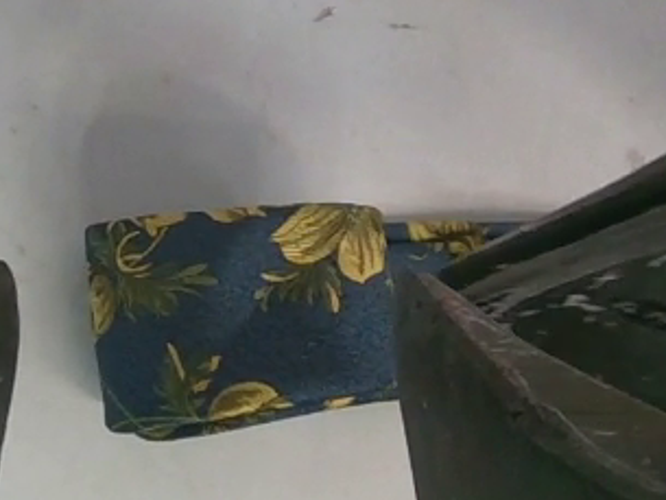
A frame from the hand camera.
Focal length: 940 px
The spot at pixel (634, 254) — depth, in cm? approx. 15.9 cm
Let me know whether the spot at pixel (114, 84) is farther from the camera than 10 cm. yep
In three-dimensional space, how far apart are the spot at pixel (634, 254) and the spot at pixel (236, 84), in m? approx. 0.142 m
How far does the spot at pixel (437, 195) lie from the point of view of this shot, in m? approx. 0.315 m
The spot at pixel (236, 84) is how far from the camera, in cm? approx. 26.9 cm
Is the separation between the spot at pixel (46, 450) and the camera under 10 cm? nope
